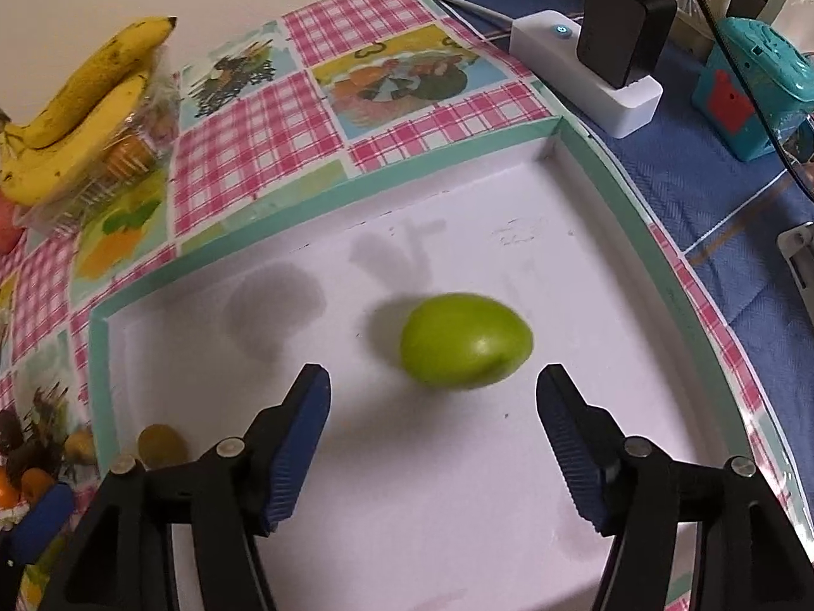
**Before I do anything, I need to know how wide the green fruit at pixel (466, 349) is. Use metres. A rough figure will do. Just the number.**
0.04

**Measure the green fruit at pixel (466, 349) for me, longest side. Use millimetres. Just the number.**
52

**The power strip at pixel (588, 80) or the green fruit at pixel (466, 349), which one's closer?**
green fruit

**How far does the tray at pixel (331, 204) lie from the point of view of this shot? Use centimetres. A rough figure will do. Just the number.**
18

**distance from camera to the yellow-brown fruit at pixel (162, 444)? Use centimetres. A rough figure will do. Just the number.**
14

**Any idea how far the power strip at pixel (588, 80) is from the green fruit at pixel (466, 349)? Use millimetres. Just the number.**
186

